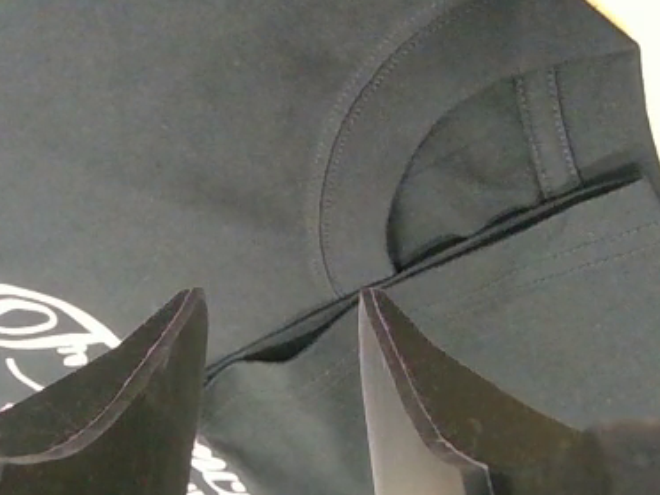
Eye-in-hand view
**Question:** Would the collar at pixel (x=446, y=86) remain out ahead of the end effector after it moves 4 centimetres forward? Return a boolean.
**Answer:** True

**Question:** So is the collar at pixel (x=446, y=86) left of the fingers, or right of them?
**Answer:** Right

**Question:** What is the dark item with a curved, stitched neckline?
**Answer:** A T-shirt

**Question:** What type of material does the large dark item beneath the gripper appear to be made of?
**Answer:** Fabric

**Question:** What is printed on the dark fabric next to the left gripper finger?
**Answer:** White script lettering

